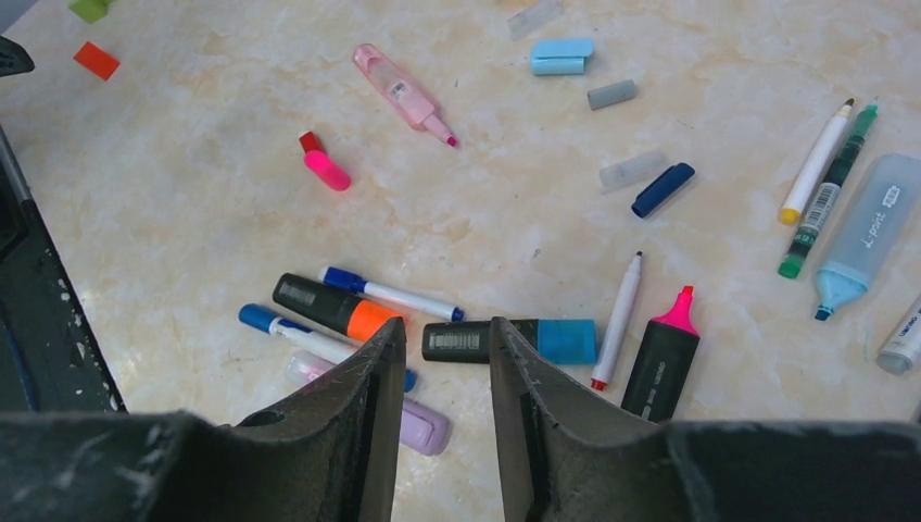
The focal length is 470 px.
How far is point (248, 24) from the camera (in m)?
0.469
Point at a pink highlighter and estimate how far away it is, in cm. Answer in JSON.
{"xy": [398, 87], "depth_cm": 36.6}
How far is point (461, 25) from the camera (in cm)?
38.8
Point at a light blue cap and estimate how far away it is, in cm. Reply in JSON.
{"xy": [560, 54], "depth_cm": 33.1}
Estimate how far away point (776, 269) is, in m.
0.264
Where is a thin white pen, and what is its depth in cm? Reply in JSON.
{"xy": [827, 144], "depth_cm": 27.1}
